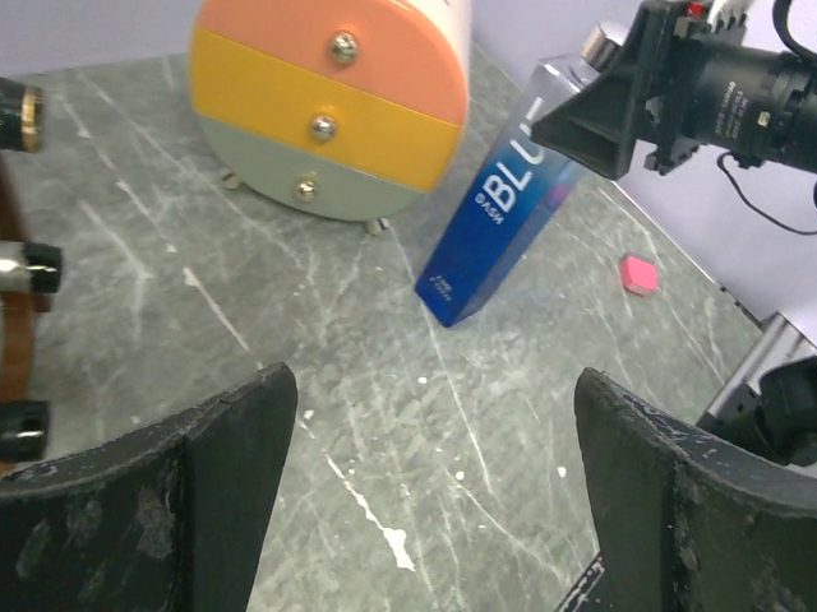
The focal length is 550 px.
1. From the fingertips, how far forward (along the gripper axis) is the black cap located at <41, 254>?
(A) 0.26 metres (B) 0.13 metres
B
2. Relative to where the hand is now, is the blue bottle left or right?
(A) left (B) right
B
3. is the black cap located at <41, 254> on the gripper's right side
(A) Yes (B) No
B
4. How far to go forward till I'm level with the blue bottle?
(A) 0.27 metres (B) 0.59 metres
A
